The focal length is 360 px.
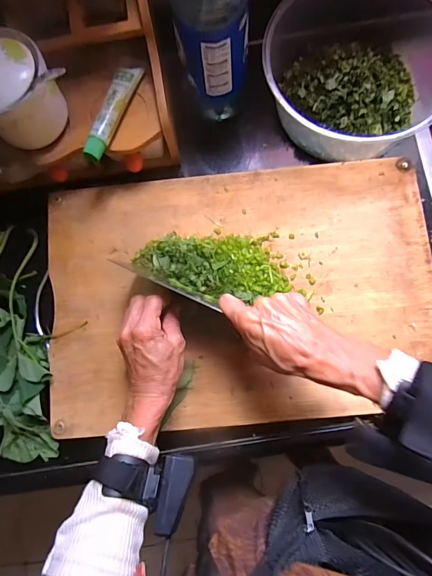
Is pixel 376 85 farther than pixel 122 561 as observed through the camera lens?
Yes

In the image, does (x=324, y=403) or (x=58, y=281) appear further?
(x=58, y=281)

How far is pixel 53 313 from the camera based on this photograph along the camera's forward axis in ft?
1.57

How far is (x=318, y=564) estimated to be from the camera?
0.27m

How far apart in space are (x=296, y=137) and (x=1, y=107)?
34.9cm

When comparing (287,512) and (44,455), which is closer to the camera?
(287,512)

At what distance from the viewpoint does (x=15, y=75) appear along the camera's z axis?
0.39 m

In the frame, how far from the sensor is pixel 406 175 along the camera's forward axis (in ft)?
1.59

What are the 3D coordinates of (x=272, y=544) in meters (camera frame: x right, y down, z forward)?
(0.054, 0.245, 0.331)

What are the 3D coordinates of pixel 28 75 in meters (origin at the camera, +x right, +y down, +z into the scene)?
(-0.193, -0.219, 0.392)

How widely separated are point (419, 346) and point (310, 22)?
447 millimetres

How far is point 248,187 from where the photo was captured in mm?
494

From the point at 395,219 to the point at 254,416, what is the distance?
0.31m

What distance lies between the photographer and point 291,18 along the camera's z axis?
47.4 cm

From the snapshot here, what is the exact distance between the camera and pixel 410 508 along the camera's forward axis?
0.36m

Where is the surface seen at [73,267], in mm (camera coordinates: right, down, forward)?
(-189, -26, 491)

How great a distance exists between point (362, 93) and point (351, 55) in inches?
1.91

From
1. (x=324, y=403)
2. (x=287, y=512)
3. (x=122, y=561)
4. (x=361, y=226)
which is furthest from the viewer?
(x=361, y=226)

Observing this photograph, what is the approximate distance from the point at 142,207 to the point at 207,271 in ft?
0.45

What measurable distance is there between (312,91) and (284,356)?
0.37 metres

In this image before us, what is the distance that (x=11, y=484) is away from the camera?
4.797ft

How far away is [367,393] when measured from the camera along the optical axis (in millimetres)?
275

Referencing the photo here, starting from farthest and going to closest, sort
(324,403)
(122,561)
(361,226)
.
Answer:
(361,226)
(324,403)
(122,561)
